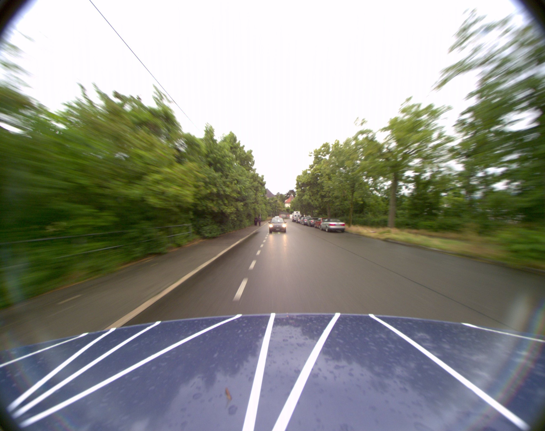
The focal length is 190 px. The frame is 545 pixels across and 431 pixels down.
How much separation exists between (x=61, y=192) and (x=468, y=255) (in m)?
12.3

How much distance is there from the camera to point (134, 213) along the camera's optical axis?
249 inches

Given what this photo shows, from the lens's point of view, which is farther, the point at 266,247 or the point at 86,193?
the point at 266,247

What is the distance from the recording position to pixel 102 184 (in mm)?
4895

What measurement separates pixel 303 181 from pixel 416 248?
63.2 feet

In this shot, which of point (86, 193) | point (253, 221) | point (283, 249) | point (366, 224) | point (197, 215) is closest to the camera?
point (86, 193)

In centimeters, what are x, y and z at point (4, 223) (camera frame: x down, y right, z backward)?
(10, -488, -347)

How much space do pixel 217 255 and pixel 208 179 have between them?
5341 millimetres

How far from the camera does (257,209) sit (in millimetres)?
31669

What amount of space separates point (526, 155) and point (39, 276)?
12.7 meters

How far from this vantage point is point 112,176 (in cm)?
534

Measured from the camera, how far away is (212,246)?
10412mm

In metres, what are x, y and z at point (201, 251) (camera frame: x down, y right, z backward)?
(1.60, -3.42, -9.10)

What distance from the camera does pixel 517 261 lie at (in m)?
5.63

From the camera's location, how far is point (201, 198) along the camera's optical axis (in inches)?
425

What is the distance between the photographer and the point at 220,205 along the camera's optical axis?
1215 cm

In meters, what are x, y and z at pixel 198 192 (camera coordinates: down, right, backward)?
(-1.42, -4.29, -10.99)

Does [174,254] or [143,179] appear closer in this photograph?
[143,179]

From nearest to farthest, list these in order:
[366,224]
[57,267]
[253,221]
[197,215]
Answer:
[57,267] < [197,215] < [366,224] < [253,221]

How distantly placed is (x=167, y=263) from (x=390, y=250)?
9798 millimetres

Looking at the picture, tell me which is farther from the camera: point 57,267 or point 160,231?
point 160,231

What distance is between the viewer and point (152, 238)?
21.5 ft

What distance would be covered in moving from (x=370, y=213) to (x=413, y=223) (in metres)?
10.8
